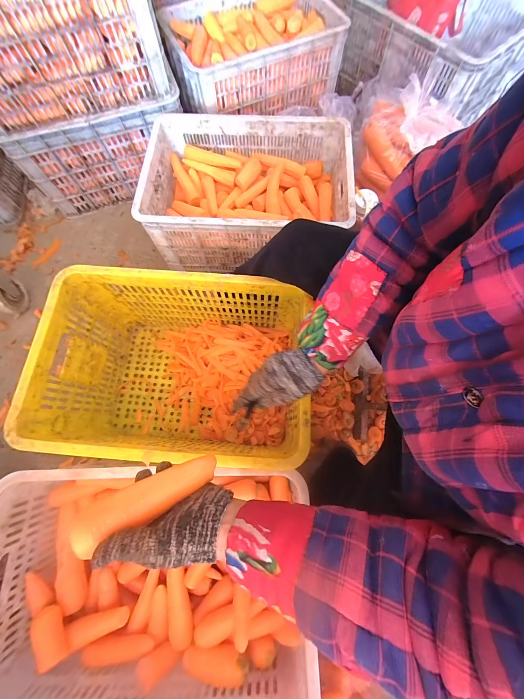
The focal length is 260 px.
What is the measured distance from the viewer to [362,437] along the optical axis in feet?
2.31

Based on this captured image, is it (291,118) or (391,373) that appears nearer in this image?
(391,373)

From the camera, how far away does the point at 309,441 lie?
44.0 centimetres

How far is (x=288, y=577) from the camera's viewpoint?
0.706 ft

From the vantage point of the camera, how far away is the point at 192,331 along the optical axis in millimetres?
752

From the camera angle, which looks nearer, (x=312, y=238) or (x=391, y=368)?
(x=391, y=368)

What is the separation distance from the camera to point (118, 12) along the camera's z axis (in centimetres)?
55.3

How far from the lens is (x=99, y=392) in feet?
2.19

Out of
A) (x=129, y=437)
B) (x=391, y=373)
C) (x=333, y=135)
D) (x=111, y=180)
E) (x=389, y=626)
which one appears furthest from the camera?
(x=111, y=180)

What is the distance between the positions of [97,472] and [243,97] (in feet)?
3.59

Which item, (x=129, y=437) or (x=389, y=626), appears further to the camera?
(x=129, y=437)

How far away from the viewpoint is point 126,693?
0.42 m

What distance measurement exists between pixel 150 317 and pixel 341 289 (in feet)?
1.97

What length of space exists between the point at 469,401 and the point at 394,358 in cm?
8.1

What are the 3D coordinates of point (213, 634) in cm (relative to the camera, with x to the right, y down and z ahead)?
(-8.2, 48.1, 43.3)

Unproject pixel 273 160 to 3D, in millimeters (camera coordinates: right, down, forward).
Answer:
(34, -562, 766)

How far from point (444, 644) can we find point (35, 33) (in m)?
1.11

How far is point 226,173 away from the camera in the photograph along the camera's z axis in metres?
0.74

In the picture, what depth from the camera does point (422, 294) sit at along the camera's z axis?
0.23 metres

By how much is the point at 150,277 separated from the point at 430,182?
0.48m

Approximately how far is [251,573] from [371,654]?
10.0 centimetres

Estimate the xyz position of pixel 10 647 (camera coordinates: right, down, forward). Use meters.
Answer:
(-0.428, 0.507, 0.437)

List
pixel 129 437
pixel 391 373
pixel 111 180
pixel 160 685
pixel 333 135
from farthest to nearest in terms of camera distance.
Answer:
pixel 111 180, pixel 333 135, pixel 129 437, pixel 160 685, pixel 391 373
